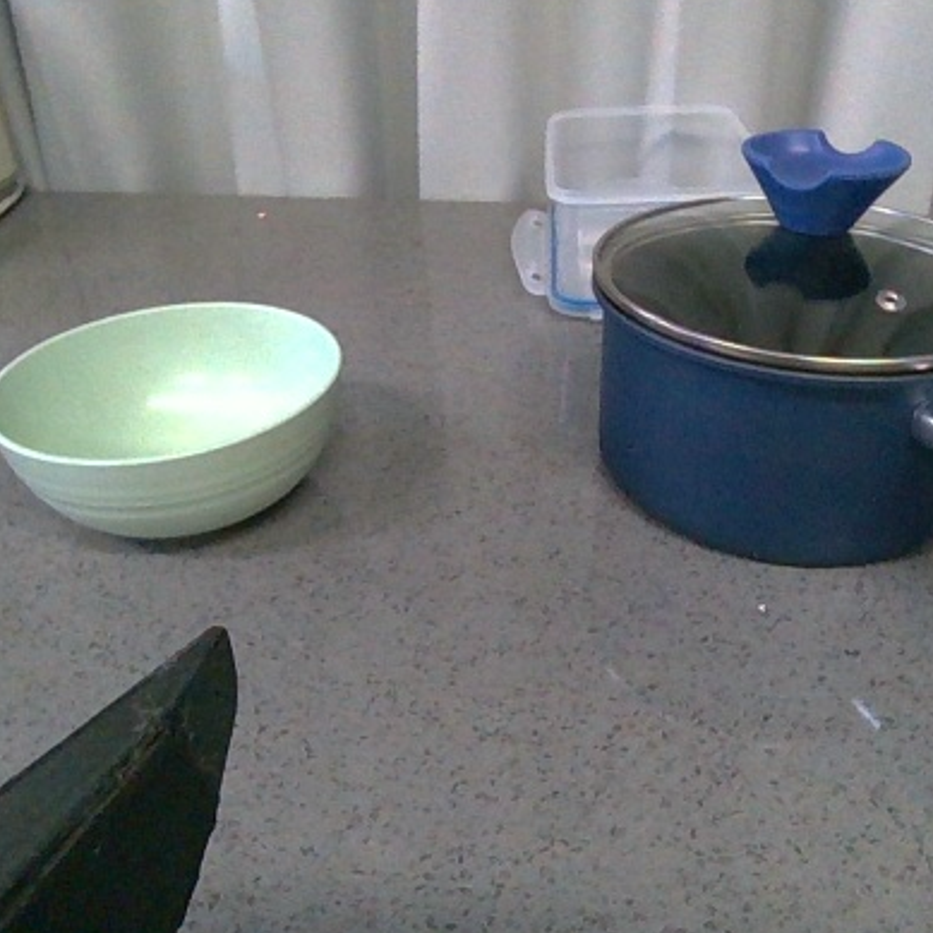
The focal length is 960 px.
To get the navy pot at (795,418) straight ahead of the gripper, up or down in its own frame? down
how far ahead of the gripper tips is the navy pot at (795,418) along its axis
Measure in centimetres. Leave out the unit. 20.5
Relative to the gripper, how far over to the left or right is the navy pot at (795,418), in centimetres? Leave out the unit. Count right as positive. 8.0
